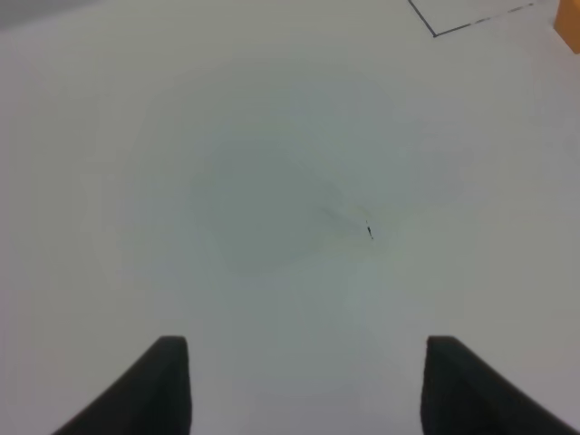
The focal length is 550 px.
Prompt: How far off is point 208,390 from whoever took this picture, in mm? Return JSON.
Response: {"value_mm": 352}

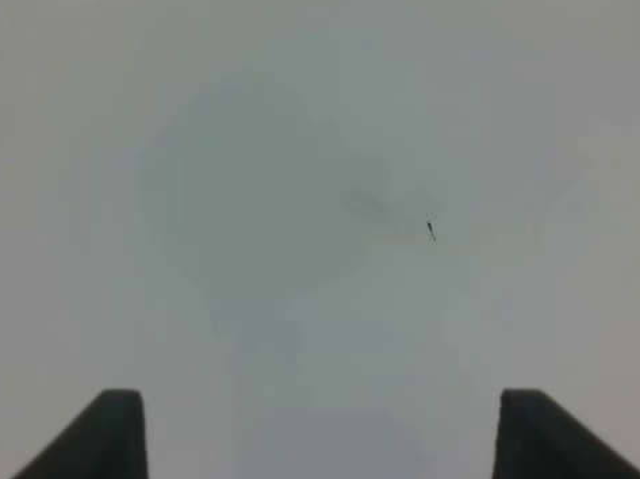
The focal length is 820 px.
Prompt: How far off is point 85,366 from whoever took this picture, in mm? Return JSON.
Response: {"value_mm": 384}

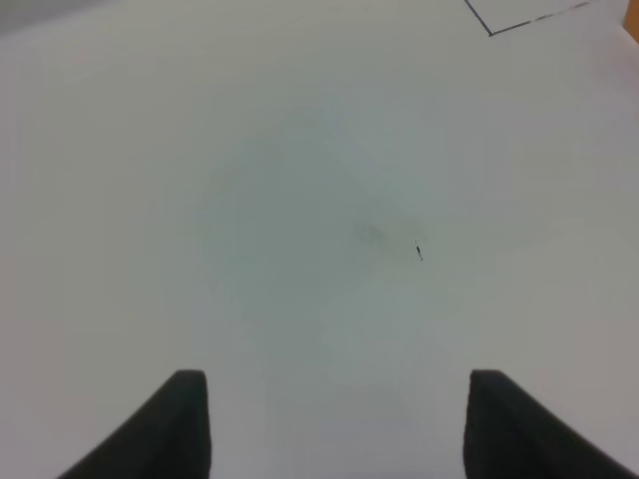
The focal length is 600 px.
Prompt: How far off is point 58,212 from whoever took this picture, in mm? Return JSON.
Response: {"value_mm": 458}

